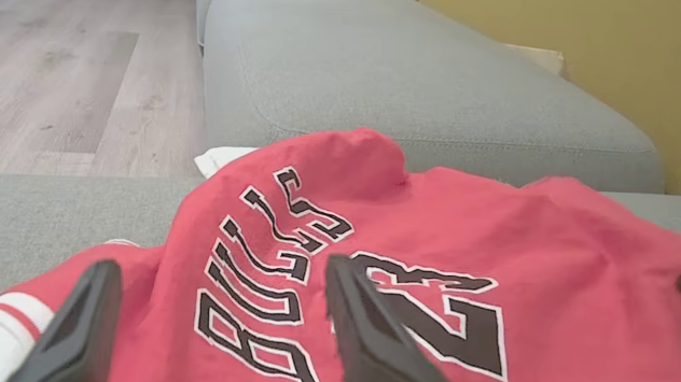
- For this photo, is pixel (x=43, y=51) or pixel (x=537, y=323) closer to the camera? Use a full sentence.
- Of pixel (x=43, y=51) and pixel (x=537, y=323), the camera is closer to pixel (x=537, y=323).
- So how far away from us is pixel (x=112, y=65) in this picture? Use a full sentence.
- In camera coordinates, pixel (x=112, y=65) has a depth of 1.75 m.
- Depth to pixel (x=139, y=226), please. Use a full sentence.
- The camera sees pixel (x=139, y=226) at a depth of 0.32 m.
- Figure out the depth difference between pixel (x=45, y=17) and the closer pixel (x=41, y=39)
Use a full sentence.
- Behind pixel (x=41, y=39), at a greater camera distance, sits pixel (x=45, y=17), by 0.31 m.
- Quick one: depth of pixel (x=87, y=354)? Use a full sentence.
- Judging by eye, pixel (x=87, y=354) is 0.07 m from the camera.
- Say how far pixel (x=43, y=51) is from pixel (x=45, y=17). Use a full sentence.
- Pixel (x=45, y=17) lies at a distance from pixel (x=43, y=51) of about 0.56 m.
